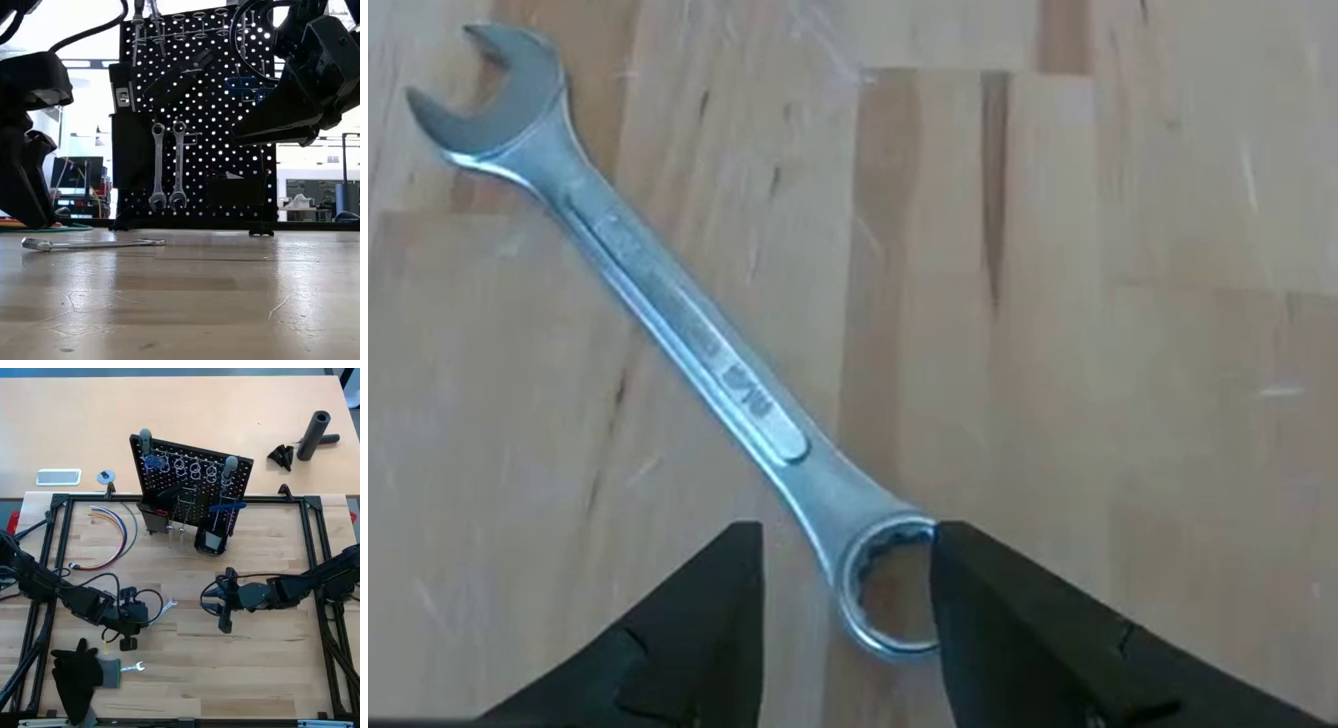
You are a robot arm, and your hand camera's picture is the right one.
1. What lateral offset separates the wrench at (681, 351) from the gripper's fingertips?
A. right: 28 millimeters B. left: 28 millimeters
B.
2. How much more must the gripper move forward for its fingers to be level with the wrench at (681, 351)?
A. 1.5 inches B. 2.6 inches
A.
